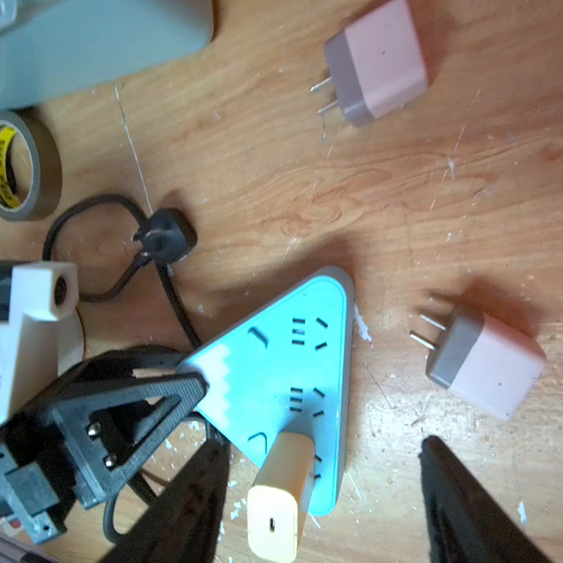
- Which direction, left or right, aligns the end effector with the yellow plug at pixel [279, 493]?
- Left
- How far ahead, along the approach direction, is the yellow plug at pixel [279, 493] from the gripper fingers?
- Approx. 3.4 cm
